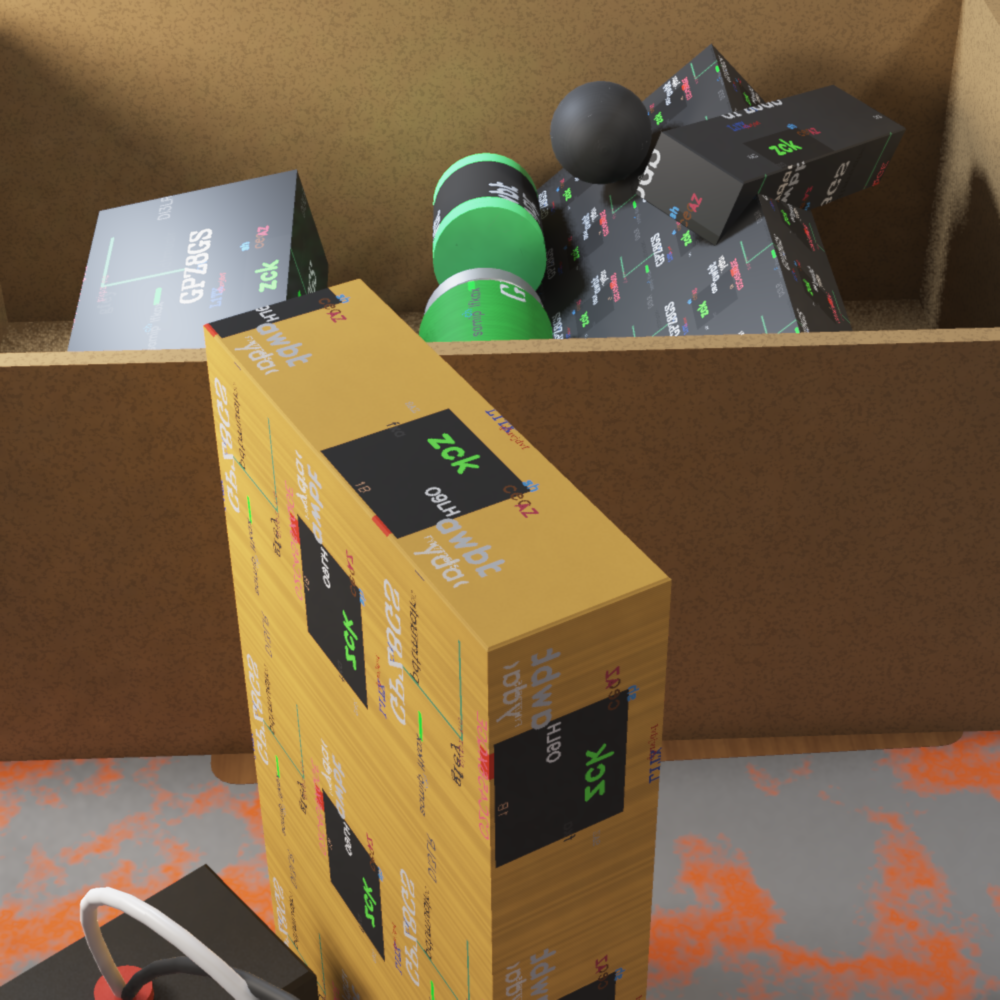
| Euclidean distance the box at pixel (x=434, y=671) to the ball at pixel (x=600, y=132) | 55.1 cm |
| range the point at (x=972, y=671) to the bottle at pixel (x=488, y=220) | 34.1 cm |
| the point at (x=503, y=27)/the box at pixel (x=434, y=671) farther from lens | the point at (x=503, y=27) |
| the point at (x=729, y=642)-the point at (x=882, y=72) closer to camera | the point at (x=729, y=642) |
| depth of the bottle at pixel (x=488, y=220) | 99.5 cm |
